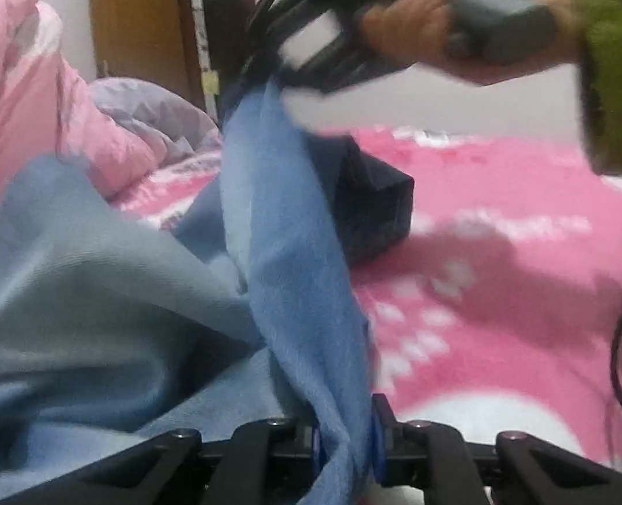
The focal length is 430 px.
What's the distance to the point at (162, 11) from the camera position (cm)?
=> Roughly 233.6 cm.
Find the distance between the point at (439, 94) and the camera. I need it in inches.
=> Roughly 61.2 in.
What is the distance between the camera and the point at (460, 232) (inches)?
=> Roughly 14.8 in.
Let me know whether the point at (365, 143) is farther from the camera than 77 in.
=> No.
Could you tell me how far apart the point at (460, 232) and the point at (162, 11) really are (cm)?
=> Roughly 270.1 cm.
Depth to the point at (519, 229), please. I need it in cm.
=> Roughly 36.6 cm.
